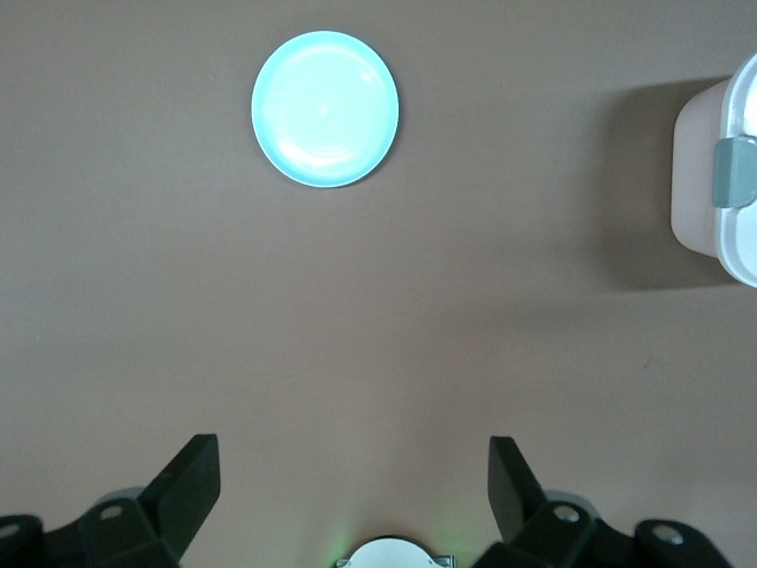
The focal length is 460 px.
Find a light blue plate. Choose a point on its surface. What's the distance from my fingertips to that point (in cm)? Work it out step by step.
Where the fingertips would meet: pixel (353, 462), depth ≈ 16.4 cm
Light blue plate: pixel (324, 94), depth ≈ 57.6 cm
Ahead = object depth - fingertip depth = 57.6 - 16.4 = 41.2 cm
Right of the fingertips ≈ -6.2 cm
Down from the fingertips ≈ -30.8 cm
Straight-line distance = √(ahead² + right² + down²) = √(41.2² + (-6.2)² + (-30.8)²) = 51.8 cm
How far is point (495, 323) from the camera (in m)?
0.631
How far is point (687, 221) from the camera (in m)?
0.539
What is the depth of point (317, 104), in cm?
57.9
